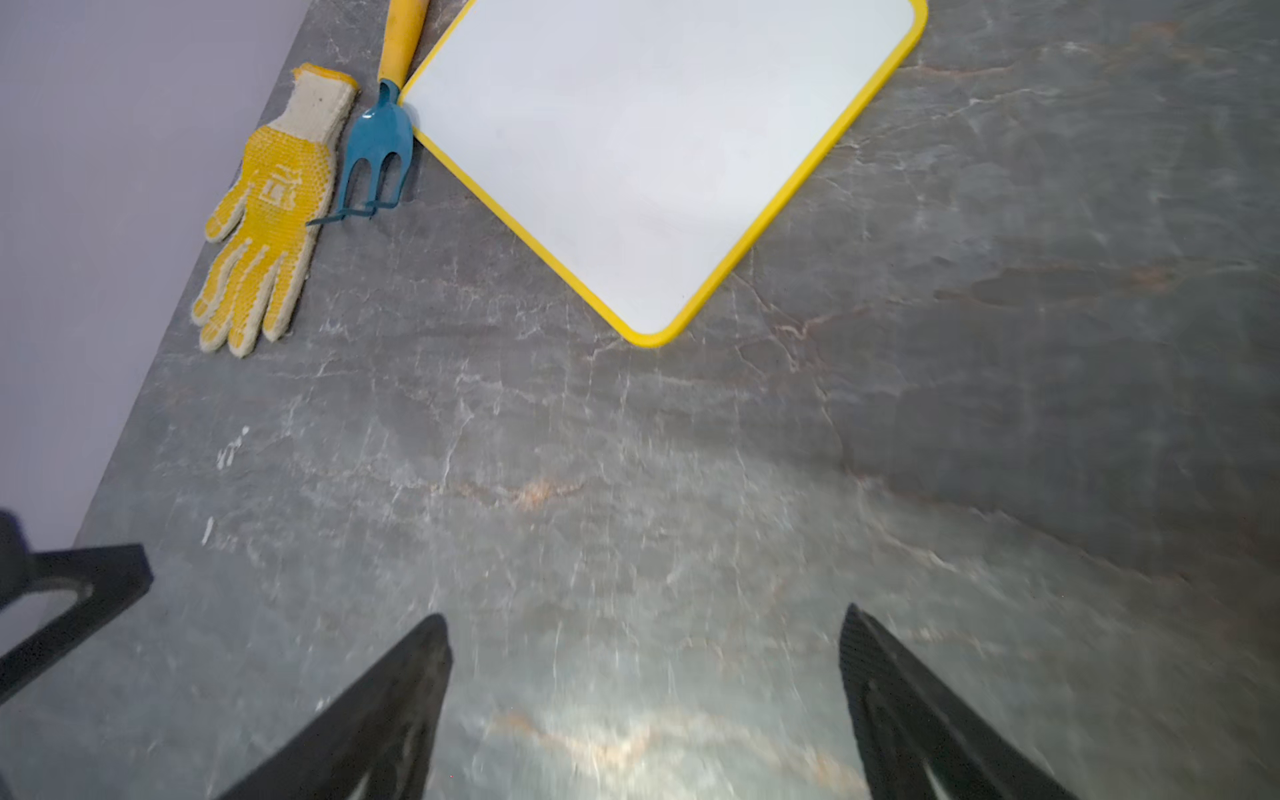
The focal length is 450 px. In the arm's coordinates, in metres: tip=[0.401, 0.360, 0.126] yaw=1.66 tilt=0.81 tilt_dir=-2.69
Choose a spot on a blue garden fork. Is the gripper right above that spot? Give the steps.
Blue garden fork: pixel (377, 149)
Going straight down, the gripper lands at: (730, 589)
Gap right in the picture ≈ -0.243 m
Gap up in the picture ≈ 0.273 m
Picture right, in the arm's axes = (cos(yaw), sin(yaw)) = (cos(1.66), sin(1.66)) = (-0.089, 0.996)
Picture up, in the arm's axes = (-sin(yaw), cos(yaw)) = (-0.996, -0.089)
Move = gap right × picture right + gap up × picture up = -0.243 × (-0.089, 0.996) + 0.273 × (-0.996, -0.089) = (-0.250, -0.266) m
New position = tip + move = (0.401, 0.360) + (-0.250, -0.266) = (0.151, 0.094) m
Distance to move = √((-0.250)² + (-0.266)²) = 0.365 m
Lined up (within 0.02 m)? 0.365 ≥ 0.02, so no
